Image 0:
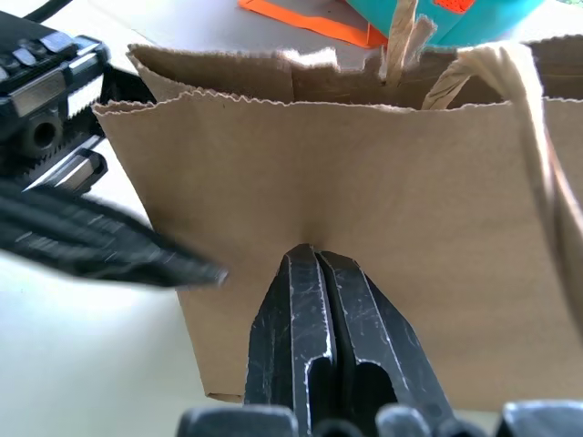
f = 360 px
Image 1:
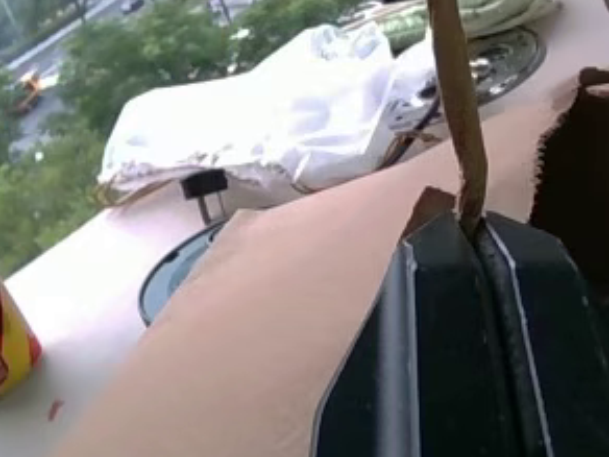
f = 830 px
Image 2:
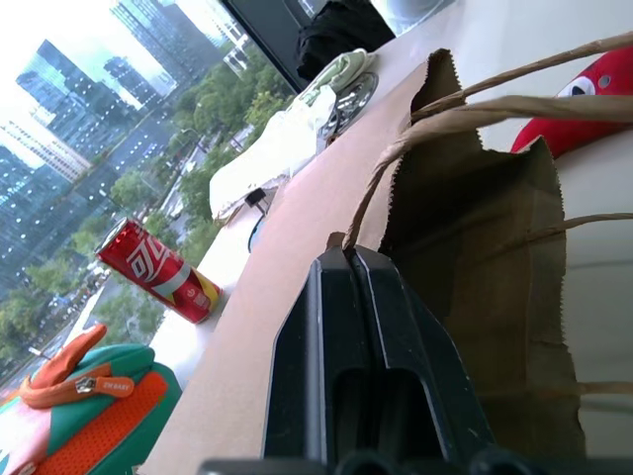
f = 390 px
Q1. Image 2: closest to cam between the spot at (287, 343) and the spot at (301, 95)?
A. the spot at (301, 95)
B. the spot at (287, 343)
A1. B.

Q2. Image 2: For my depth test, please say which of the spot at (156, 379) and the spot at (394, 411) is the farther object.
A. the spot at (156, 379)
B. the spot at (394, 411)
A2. A.

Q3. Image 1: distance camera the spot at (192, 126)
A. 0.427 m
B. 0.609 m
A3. B.

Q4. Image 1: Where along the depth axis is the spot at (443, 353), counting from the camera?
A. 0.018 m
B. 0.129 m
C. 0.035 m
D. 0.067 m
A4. D.

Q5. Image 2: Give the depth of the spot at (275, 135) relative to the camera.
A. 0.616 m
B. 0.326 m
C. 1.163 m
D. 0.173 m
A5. A.

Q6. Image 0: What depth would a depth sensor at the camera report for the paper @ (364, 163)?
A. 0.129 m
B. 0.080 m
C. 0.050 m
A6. B.

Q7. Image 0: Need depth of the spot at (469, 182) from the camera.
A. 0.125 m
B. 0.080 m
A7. B.

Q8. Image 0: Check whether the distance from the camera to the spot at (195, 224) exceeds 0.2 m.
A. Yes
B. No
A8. B.

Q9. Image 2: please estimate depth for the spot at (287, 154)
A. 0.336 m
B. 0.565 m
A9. B.

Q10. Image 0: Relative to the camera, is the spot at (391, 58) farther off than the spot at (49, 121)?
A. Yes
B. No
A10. B.

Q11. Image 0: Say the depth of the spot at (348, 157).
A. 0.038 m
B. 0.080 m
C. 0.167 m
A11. B.

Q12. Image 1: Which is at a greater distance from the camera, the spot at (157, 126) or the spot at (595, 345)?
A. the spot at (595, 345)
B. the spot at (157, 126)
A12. B.

